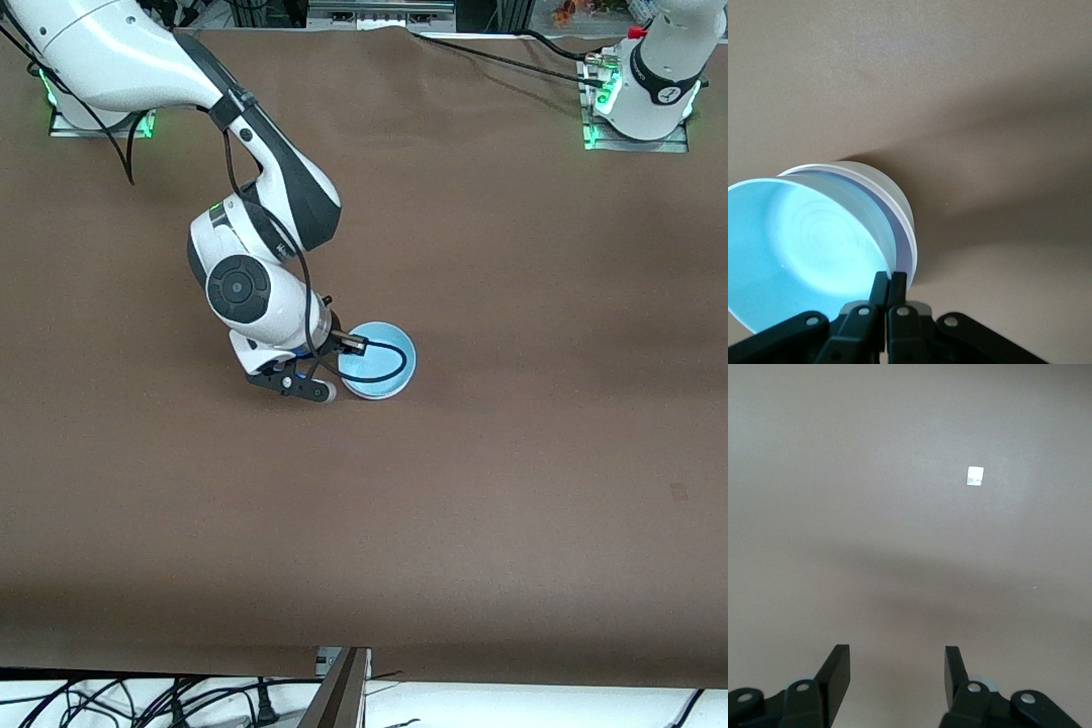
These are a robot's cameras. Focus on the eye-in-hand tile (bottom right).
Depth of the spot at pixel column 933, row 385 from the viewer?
486 millimeters.
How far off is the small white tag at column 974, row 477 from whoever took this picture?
501 millimeters.
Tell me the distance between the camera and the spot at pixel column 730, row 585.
595 millimeters.
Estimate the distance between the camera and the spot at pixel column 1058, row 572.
509 millimeters.
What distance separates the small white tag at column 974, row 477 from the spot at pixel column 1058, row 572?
223 millimeters.
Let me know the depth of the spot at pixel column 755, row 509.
562 millimeters.
